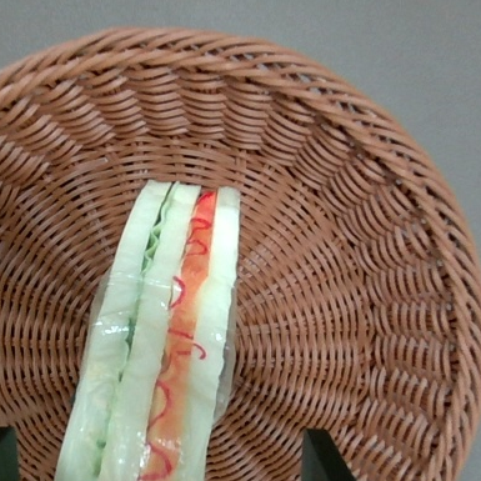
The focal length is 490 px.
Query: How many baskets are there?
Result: There is one basket.
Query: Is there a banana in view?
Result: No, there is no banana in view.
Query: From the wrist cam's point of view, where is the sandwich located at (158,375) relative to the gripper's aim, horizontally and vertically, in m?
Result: left by 0.002 m and up by 0.018 m
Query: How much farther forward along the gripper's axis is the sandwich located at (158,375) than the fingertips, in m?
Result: ~0.010 m
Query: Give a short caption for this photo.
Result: Wrapped sandwich in a brown wicker basket
